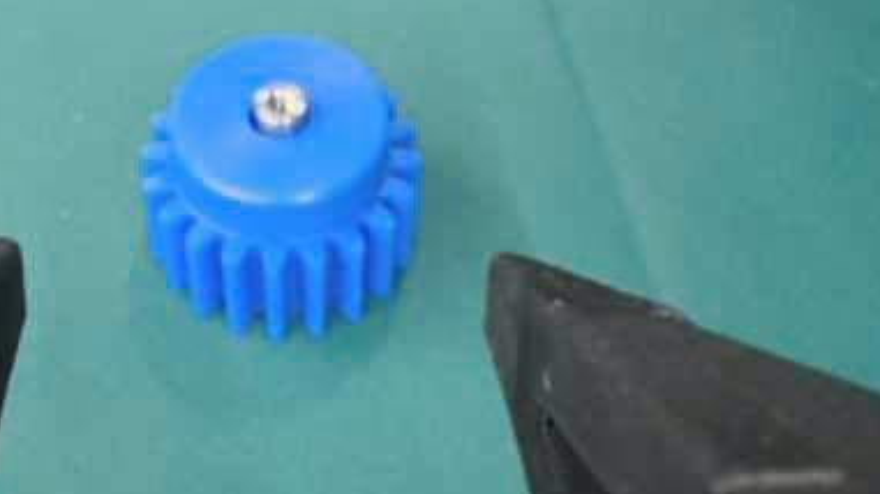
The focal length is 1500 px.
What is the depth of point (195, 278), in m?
0.34
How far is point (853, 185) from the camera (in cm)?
37.2
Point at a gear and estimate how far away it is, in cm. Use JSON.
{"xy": [280, 162], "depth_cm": 32.4}
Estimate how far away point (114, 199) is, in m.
0.37
